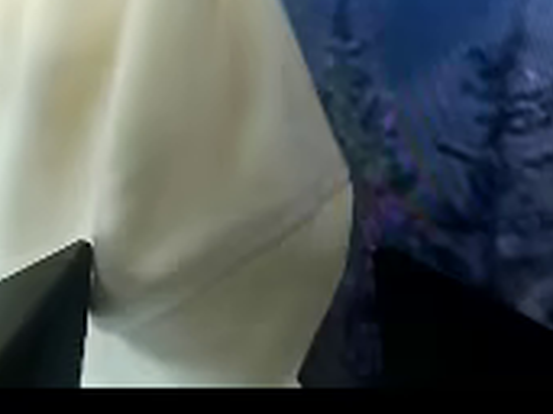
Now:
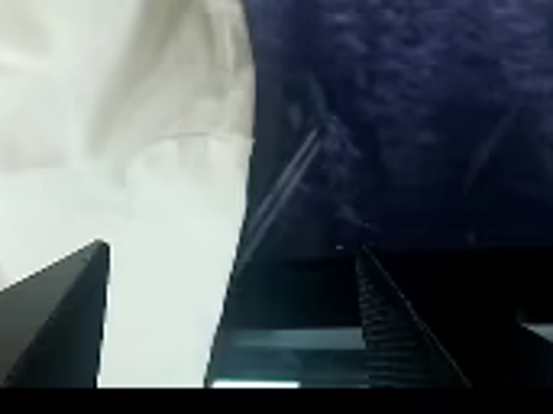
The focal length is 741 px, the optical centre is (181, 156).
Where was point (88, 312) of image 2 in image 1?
on the gripper
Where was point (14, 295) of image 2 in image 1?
on the gripper
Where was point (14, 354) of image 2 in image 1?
on the gripper
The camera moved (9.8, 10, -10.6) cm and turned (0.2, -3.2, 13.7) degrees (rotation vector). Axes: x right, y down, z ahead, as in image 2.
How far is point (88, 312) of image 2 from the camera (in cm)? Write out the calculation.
In image 1: it moves with the camera, so can't triangulate
Depth ≈ 15.3 cm
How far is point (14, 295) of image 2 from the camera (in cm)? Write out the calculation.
In image 1: it moves with the camera, so can't triangulate
Depth ≈ 13.4 cm
